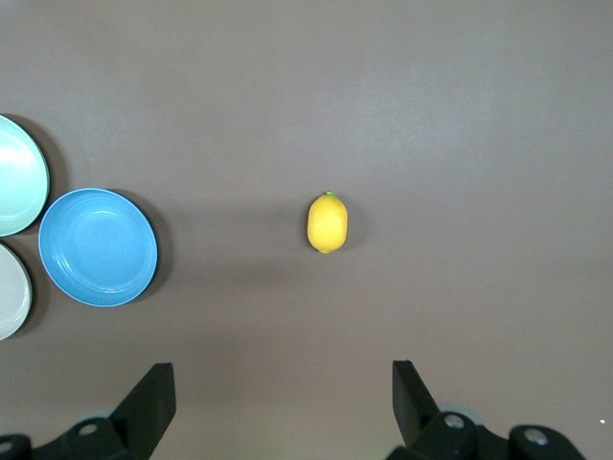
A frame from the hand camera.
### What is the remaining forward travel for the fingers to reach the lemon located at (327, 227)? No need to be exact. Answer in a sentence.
The fingertips would draw even with the lemon located at (327, 227) after a forward move of 15 in.

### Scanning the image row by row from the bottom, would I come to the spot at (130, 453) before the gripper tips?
Yes.

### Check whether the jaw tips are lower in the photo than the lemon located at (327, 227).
Yes.

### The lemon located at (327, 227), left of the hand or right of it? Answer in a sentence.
Aligning the TCP with the lemon located at (327, 227) requires a shift to the right.

